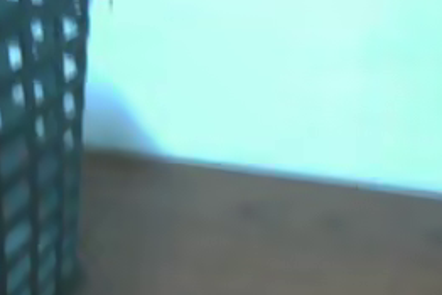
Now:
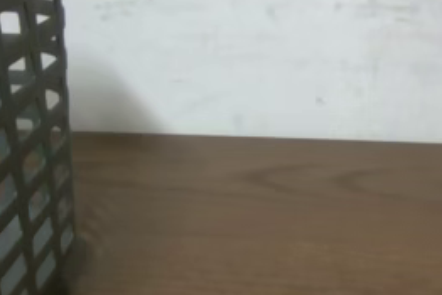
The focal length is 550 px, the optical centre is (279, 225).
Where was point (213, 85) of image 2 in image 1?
[213, 116]
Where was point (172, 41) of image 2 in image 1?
[179, 72]
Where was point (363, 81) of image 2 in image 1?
[355, 128]
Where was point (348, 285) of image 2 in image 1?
out of view
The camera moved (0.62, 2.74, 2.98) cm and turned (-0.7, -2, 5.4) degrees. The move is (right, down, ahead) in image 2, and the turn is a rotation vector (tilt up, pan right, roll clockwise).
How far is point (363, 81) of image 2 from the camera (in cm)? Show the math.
Match in image 1: (355, 128)
Lens distortion: small
Corrected for the turn = (355, 128) rotated by (0.7, 2, -5.4) degrees = (365, 113)
Disparity in y = 113 − 81 = 32 px
Pixels from centre = 113 − 225 = -112 px
Depth = (focal length × move down − pixels from centre × move ahead) / disparity = (550 × 2.74 − (-112) × 2.98) / 32 = (1507 − (-333.76)) / 32 = 1840.76 / 32 = 57.5 cm
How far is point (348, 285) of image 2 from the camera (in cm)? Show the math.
Match in image 1: out of view, so can't triangulate
Depth by eye ≈ 39.9 cm
